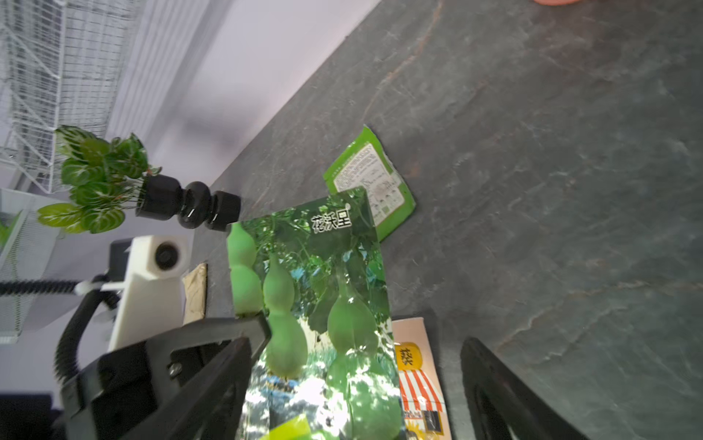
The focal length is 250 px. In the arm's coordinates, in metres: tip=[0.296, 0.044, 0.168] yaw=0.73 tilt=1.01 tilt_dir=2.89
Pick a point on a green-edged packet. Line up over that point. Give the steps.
Green-edged packet: pixel (374, 182)
Spot straight below the gripper: (479, 327)
Error right in the picture ≈ -0.102 m
Error up in the picture ≈ 0.154 m
Picture right, in the arm's axes = (cos(yaw), sin(yaw)) = (cos(0.73), sin(0.73)) = (0.745, 0.667)
Picture up, in the arm's axes = (-sin(yaw), cos(yaw)) = (-0.667, 0.745)
Move = error right * picture right + error up * picture up = -0.102 * (0.745, 0.667) + 0.154 * (-0.667, 0.745) = (-0.179, 0.047) m
New position = tip + move = (0.296, 0.044) + (-0.179, 0.047) = (0.117, 0.091) m
Length of the move = sqrt((-0.179)^2 + 0.047^2) = 0.185 m
Lined up to begin with (within 0.02 m)? 0.185 >= 0.02, so no
